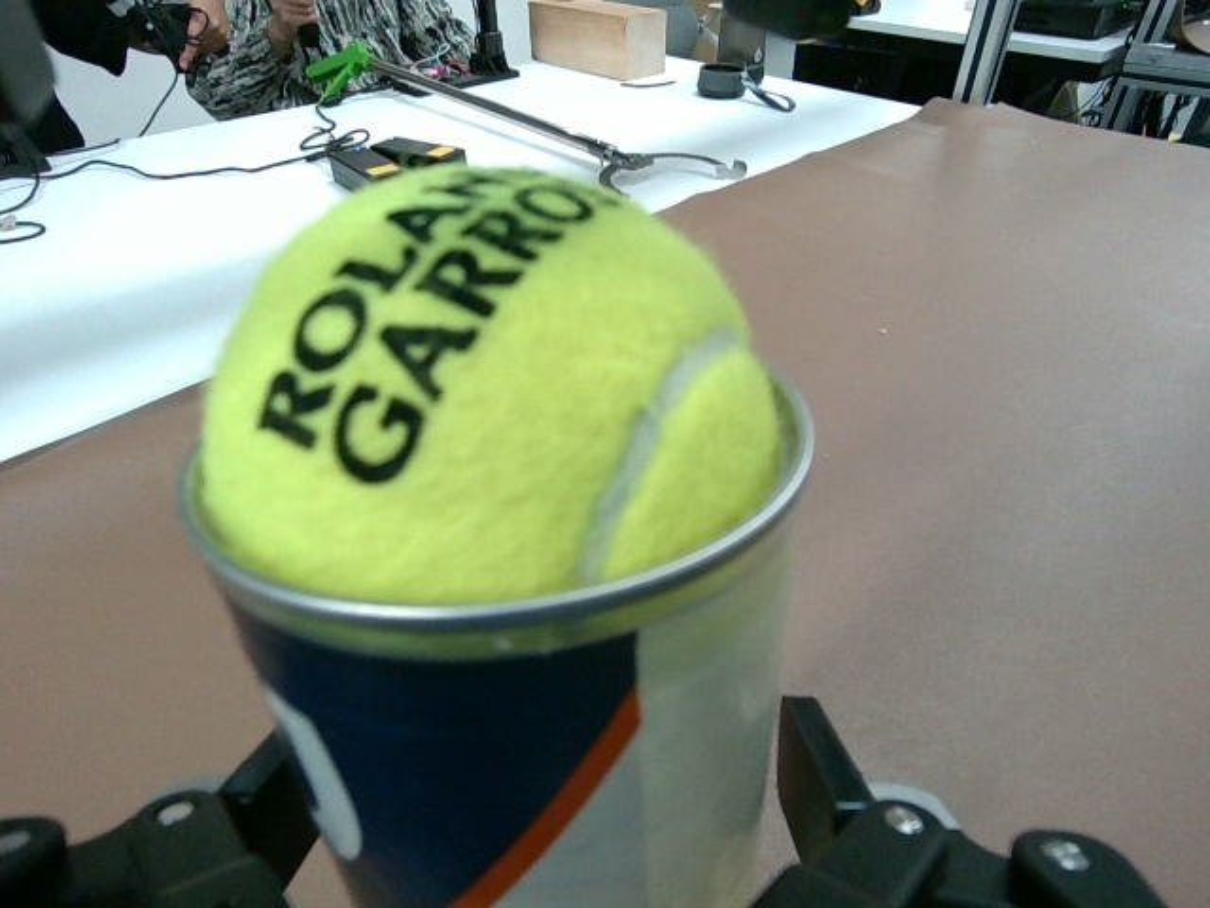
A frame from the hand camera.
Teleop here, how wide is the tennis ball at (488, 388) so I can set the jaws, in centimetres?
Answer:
7.2
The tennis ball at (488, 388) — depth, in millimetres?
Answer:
82
